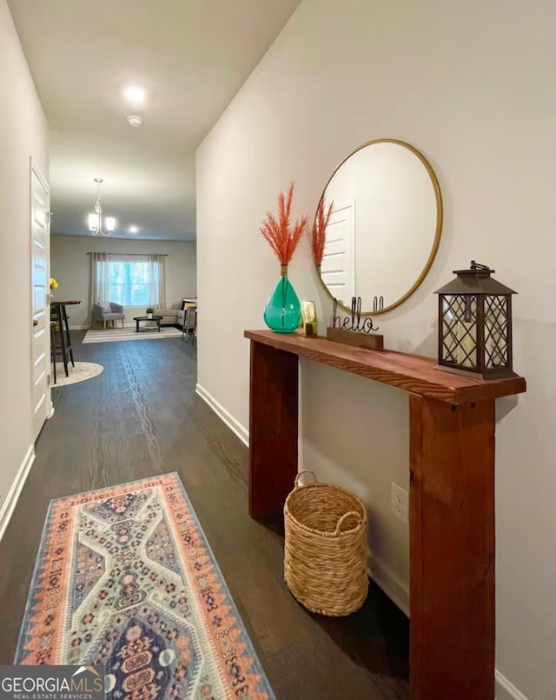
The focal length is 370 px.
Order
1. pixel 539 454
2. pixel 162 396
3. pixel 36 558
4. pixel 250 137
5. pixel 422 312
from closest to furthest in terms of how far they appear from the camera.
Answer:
pixel 539 454 → pixel 422 312 → pixel 36 558 → pixel 250 137 → pixel 162 396

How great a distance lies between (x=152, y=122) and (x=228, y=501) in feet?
10.1

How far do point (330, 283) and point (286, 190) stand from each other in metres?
0.71

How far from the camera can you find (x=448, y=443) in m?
0.91

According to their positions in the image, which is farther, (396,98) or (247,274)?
(247,274)

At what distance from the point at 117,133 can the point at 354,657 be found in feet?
13.3

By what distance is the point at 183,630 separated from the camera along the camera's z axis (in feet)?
4.01

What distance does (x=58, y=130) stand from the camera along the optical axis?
11.1 ft

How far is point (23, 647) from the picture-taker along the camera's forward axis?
116 centimetres

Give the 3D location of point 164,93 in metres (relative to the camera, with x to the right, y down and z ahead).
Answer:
(-0.82, -1.85, 2.70)

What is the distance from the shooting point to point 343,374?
5.31 feet

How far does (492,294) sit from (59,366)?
18.2 ft

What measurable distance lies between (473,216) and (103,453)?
2548mm

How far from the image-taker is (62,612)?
1286 millimetres

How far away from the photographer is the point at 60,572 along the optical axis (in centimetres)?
147

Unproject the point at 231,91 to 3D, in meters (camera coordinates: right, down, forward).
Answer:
(-0.34, -1.87, 2.70)

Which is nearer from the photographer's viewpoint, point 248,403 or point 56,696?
point 56,696

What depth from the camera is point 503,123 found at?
95 centimetres

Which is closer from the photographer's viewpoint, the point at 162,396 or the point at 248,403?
the point at 248,403

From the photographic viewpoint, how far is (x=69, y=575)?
1.46 m

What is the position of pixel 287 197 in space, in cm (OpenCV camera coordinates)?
(5, -83, 203)

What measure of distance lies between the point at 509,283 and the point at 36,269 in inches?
116

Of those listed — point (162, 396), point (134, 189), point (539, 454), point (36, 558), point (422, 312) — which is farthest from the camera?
point (134, 189)
